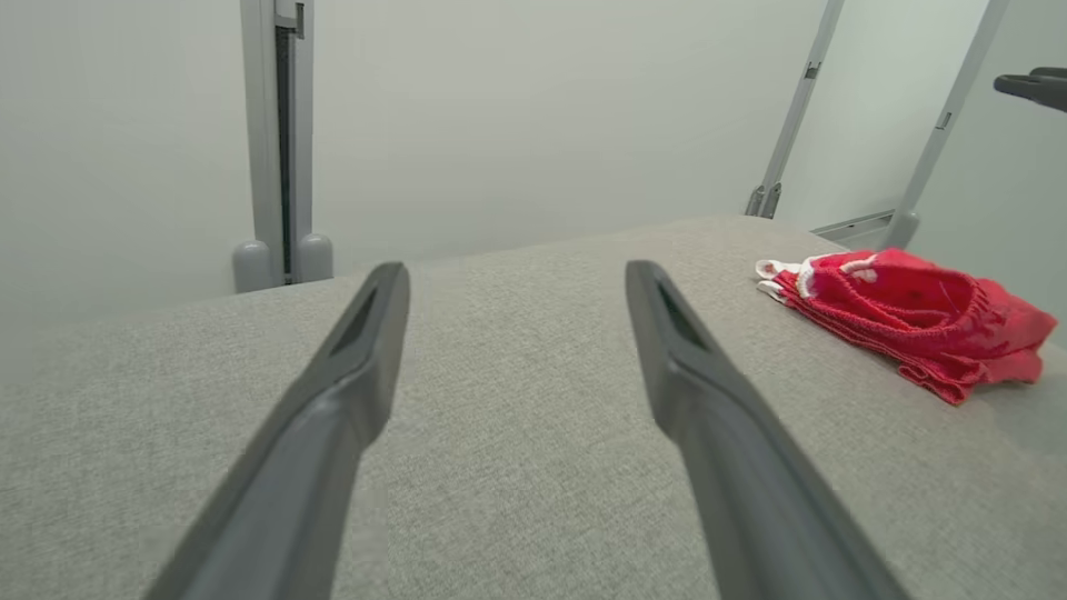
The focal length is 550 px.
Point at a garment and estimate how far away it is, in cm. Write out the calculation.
Location: (914, 320)
Edge pixels: (879, 353), (932, 264)
Span in pixels = √((932 - 879)² + (353 - 264)²) = 104 px
Actual span ≈ 7.0 cm
Distance from the camera = focal length · actual span / span in pixels = 550 · 7.0 / 104 = 37.0 cm
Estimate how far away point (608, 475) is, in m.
0.23
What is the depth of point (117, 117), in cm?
50.2
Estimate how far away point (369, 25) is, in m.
0.59
